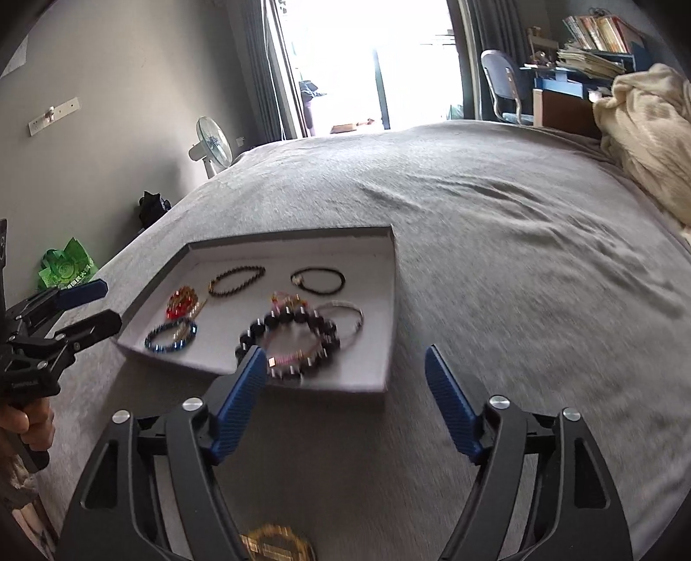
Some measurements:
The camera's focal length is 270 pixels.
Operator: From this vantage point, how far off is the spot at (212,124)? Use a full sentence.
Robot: The estimated depth of the spot at (212,124) from the camera is 144.9 cm.
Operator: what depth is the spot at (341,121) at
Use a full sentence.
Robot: Along the camera's viewing axis, the spot at (341,121) is 260.9 cm out.
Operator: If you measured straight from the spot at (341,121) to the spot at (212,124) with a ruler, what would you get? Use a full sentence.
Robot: Taking depth into account, the spot at (341,121) and the spot at (212,124) are 160.5 cm apart.
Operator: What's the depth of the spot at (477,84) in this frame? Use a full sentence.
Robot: The z-distance from the camera to the spot at (477,84) is 157.6 cm.
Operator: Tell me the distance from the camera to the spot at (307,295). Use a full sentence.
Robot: The distance from the camera to the spot at (307,295) is 27.3 cm.
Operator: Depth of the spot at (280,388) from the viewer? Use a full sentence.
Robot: The camera sees the spot at (280,388) at a depth of 16.1 cm.
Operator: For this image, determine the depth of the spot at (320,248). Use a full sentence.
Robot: The range from the camera to the spot at (320,248) is 31.7 cm.
